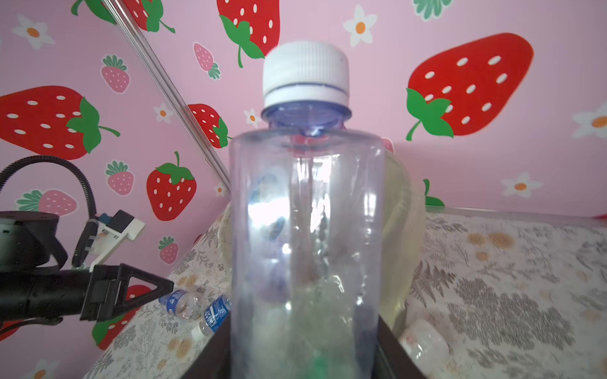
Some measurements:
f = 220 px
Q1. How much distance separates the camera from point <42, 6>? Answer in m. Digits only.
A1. 0.506

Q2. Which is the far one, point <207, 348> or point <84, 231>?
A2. point <84, 231>

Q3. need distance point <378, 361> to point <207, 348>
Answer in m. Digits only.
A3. 0.051

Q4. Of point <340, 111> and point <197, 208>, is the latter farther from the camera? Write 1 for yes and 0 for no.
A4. 1

